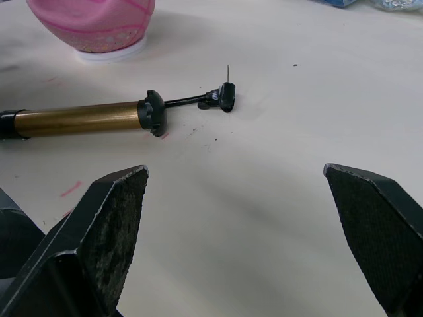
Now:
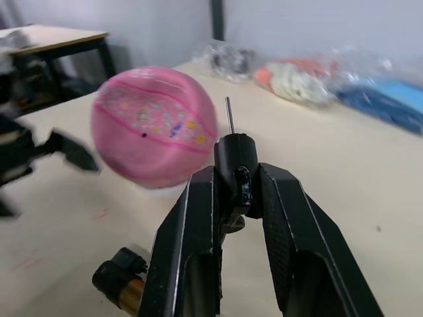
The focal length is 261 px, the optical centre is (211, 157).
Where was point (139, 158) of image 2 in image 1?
[76, 15]
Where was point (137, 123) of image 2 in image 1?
out of view
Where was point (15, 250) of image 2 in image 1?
out of view
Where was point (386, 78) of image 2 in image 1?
out of view
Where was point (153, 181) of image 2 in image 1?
[93, 37]
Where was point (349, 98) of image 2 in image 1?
out of view
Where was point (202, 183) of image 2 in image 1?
on the gripper
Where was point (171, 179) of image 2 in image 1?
[111, 35]
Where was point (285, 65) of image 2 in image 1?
out of view
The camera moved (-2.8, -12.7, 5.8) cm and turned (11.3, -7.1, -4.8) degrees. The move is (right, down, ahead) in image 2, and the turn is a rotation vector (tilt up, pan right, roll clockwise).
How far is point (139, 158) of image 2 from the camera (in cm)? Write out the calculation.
Same point in image 1: (76, 15)
Lens distortion: small
Corrected for the turn = (76, 15) rotated by (-11.3, 7.1, 4.8) degrees = (132, 73)
Parallax in y = 73 − 158 = -85 px
Pixels from centre = 73 − 157 = -84 px
Depth = (focal length × move down − pixels from centre × move ahead) / parallax = (261 × (-12.7) − (-84) × 5.8) / (-85) = (-3314.7 − (-487.2)) / (-85) = -2827.5 / (-85) = 33.3 cm
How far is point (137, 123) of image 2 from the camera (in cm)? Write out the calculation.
Same point in image 1: out of view, so can't triangulate
Depth ≈ 34.6 cm
